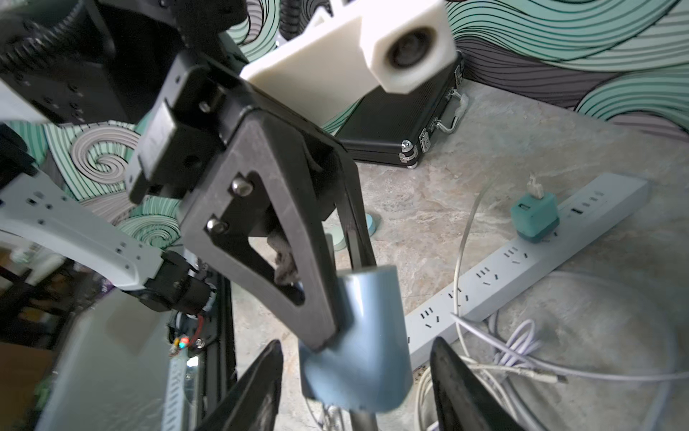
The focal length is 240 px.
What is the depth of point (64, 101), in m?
0.136
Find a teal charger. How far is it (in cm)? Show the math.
Position in the image: (534, 213)
Opposite edges: (532, 195), (538, 241)
Size in pixels = √((538 - 532)² + (241 - 195)²) = 46 px
Actual size ≈ 5.2 cm
Distance from the camera = focal length × actual size / size in pixels = 240 × 5.2 / 46 = 27.1 cm
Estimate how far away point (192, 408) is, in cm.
39.4
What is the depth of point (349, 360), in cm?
8.6
